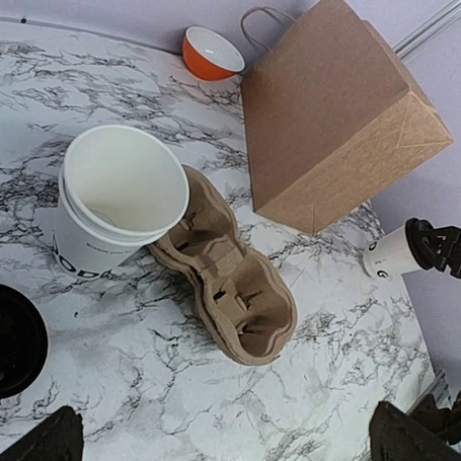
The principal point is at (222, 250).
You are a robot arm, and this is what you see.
Give the position of the cup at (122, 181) in the camera frame (x forward, y left, z up), in centimetres.
(25.2, 7.7, 5.2)
